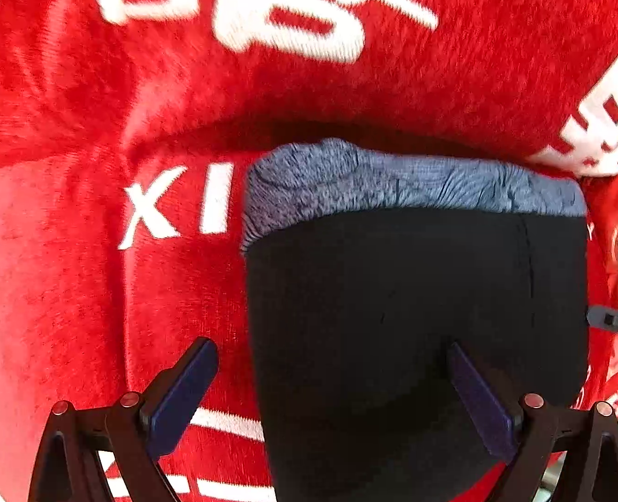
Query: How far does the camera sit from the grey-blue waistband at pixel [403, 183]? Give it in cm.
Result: About 12.7cm
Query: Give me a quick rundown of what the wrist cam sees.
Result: A dark piece of fabric, likely a folded garment, lies on a plush red surface with white markings. Parts of a dark gripper with visible pivot pins come in from the lower left and lower right. The red fabric is rumpled toward the top of the view.
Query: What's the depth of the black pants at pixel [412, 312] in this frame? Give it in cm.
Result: About 11.4cm
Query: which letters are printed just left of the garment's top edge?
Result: White characters that look like "XI".
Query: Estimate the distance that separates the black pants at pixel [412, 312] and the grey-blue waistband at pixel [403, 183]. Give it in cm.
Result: About 6.0cm
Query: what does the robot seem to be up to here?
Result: It looks like it's handling or folding a garment, with the open gripper positioned over it.
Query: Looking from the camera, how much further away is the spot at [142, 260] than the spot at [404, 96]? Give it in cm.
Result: About 3.8cm
